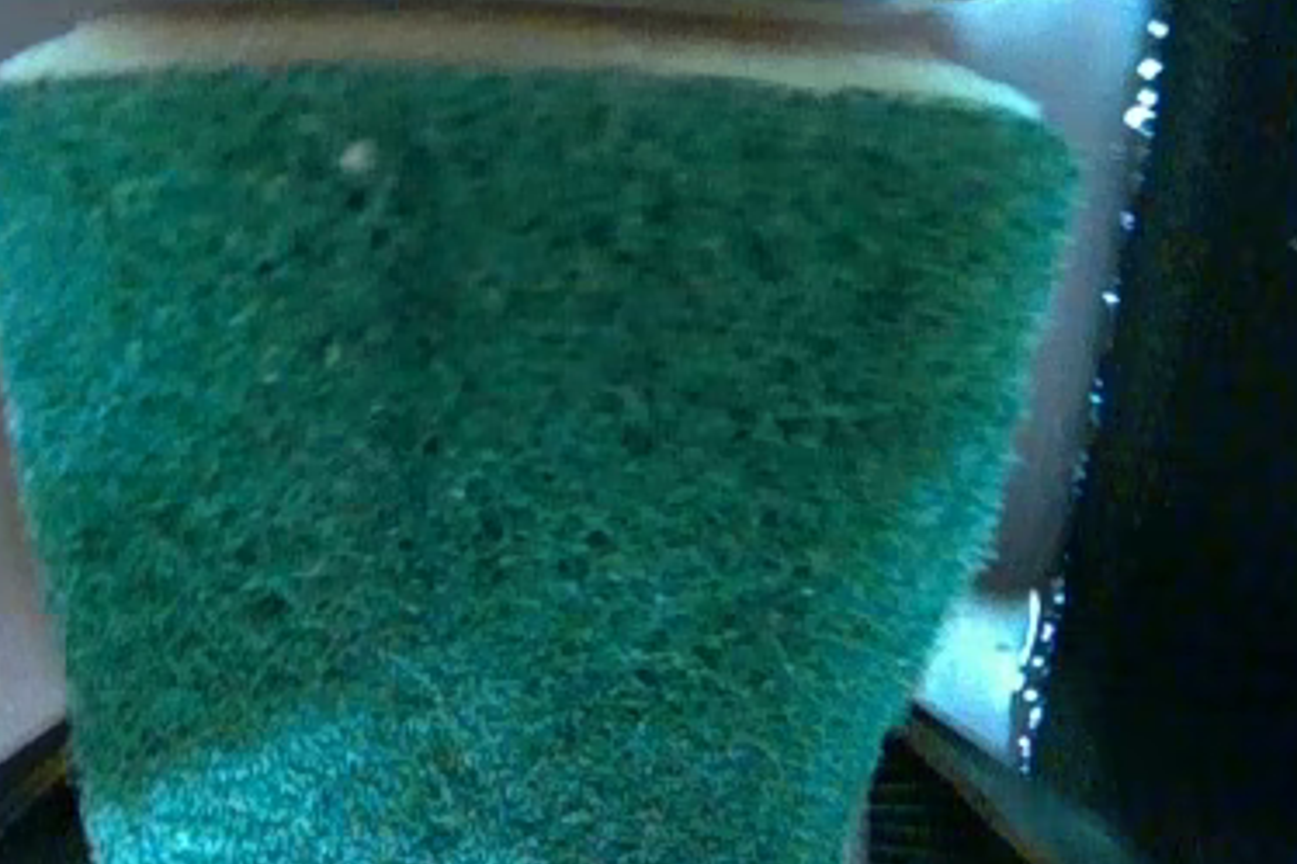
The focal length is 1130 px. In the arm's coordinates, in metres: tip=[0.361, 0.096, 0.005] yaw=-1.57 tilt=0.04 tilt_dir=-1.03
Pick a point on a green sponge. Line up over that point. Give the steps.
Green sponge: pixel (514, 362)
Going straight down, the gripper lands at: (497, 759)
Error right in the image ≈ 0.000 m
Error up in the image ≈ 0.045 m
Image right, in the arm's axes = (cos(yaw), sin(yaw)) = (cos(-1.57), sin(-1.57)) = (0.001, -1.000)
Image up, in the arm's axes = (-sin(yaw), cos(yaw)) = (1.000, 0.001)
Move = error right · image right + error up · image up = 0.000 · (0.001, -1.000) + 0.045 · (1.000, 0.001) = (0.045, 0.000) m
Target = tip + move = (0.361, 0.096) + (0.045, 0.000) = (0.406, 0.096) m
Length of the move = √(0.045² + 0.000²) = 0.045 m
Lined up before moving (within 0.02 m)? 0.045 ≥ 0.02, so no
